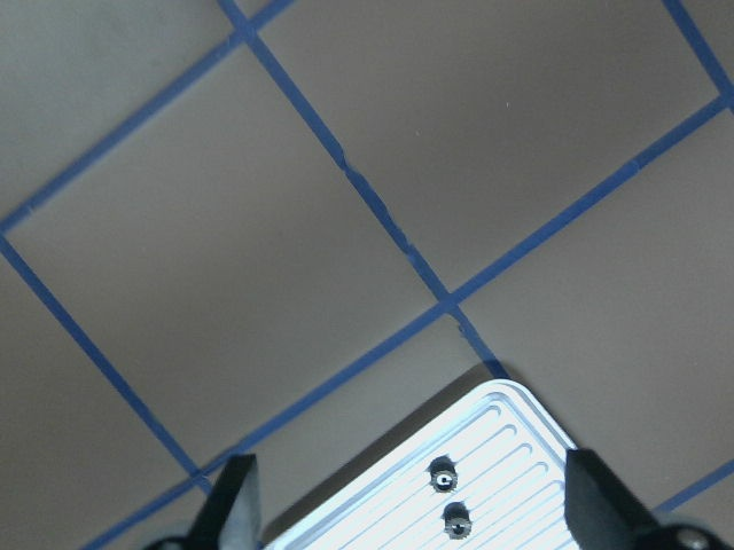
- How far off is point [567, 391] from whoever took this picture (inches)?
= 15.8
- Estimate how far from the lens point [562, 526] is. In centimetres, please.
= 41.9
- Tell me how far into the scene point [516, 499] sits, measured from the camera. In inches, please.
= 16.4
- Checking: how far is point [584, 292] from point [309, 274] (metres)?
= 0.202
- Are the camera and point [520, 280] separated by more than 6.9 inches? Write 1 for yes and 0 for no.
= 1
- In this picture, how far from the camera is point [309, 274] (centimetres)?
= 39.3
